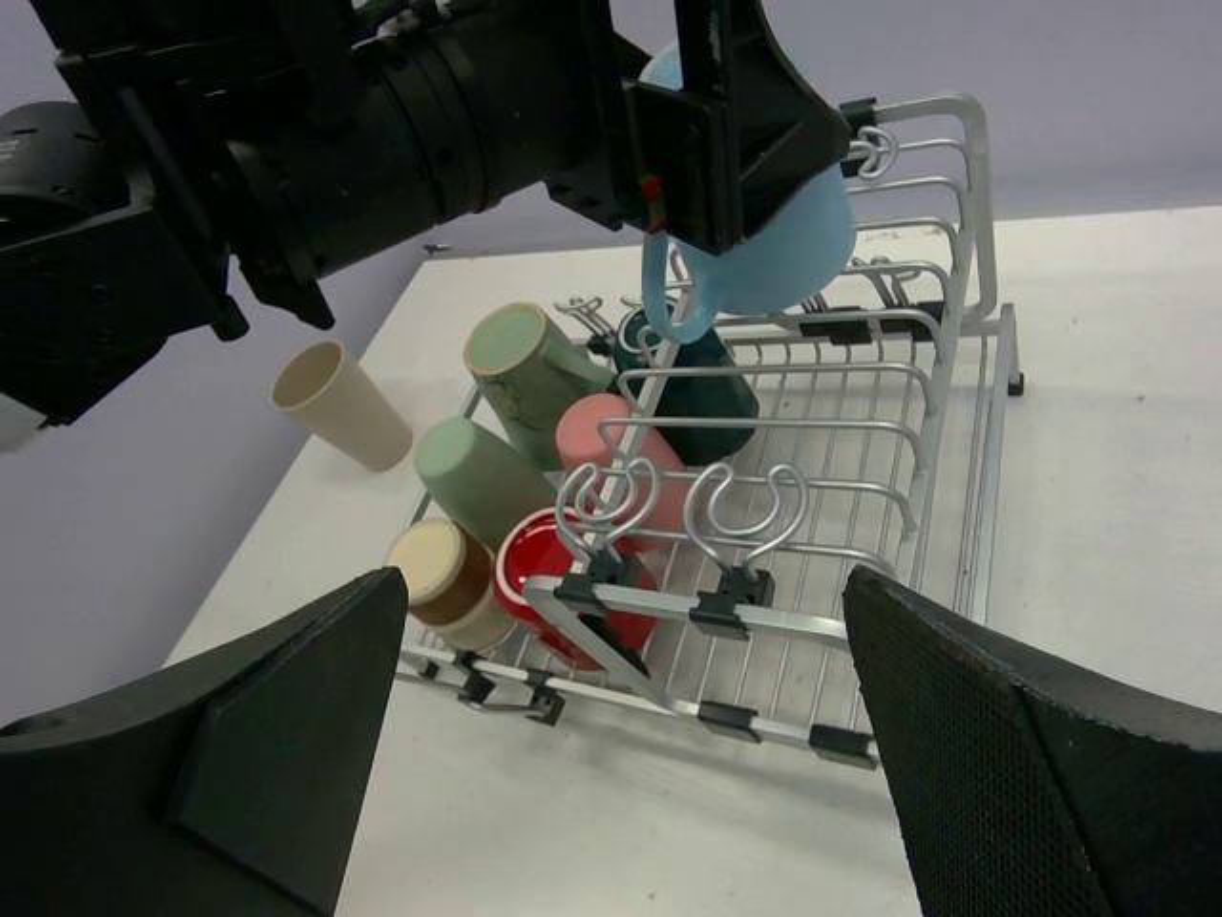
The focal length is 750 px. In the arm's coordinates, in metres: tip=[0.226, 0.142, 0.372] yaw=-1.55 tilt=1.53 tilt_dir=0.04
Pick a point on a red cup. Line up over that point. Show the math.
Red cup: at (531, 553)
Spot straight below the gripper: (889, 862)
Gap right in the image ≈ -0.167 m
Gap up in the image ≈ 0.167 m
Image right, in the arm's axes = (cos(yaw), sin(yaw)) = (cos(-1.55), sin(-1.55)) = (0.021, -1.000)
Image up, in the arm's axes = (-sin(yaw), cos(yaw)) = (1.000, 0.021)
Move = gap right × image right + gap up × image up = -0.167 × (0.021, -1.000) + 0.167 × (1.000, 0.021) = (0.163, 0.171) m
Target = tip + move = (0.226, 0.142) + (0.163, 0.171) = (0.389, 0.313) m
Distance to move = √(0.163² + 0.171²) = 0.236 m
Lined up before moving (within 0.02 m)? 0.236 ≥ 0.02, so no
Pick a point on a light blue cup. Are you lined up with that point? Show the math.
Light blue cup: at (795, 256)
Spot straight below the gripper: (889, 862)
Gap right in the image ≈ 0.039 m (as if seen from straight overhead; perspective puts the point's pixel left of the landing spot)
Gap up in the image ≈ 0.189 m
Image right, in the arm's axes = (cos(yaw), sin(yaw)) = (cos(-1.55), sin(-1.55)) = (0.021, -1.000)
Image up, in the arm's axes = (-sin(yaw), cos(yaw)) = (1.000, 0.021)
Move = gap right × image right + gap up × image up = 0.039 × (0.021, -1.000) + 0.189 × (1.000, 0.021) = (0.190, -0.035) m
Target = tip + move = (0.226, 0.142) + (0.190, -0.035) = (0.416, 0.107) m
Distance to move = √(0.190² + (-0.035)²) = 0.193 m
Lined up (within 0.02 m)? 0.193 ≥ 0.02, so no
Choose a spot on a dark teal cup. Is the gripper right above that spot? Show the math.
Dark teal cup: at (690, 396)
Spot straight below the gripper: (889, 862)
Gap right in the image ≈ -0.059 m
Gap up in the image ≈ 0.270 m
Image right, in the arm's axes = (cos(yaw), sin(yaw)) = (cos(-1.55), sin(-1.55)) = (0.021, -1.000)
Image up, in the arm's axes = (-sin(yaw), cos(yaw)) = (1.000, 0.021)
Move = gap right × image right + gap up × image up = -0.059 × (0.021, -1.000) + 0.270 × (1.000, 0.021) = (0.269, 0.065) m
Target = tip + move = (0.226, 0.142) + (0.269, 0.065) = (0.495, 0.207) m
Distance to move = √(0.269² + 0.065²) = 0.277 m
Lined up (within 0.02 m)? 0.277 ≥ 0.02, so no
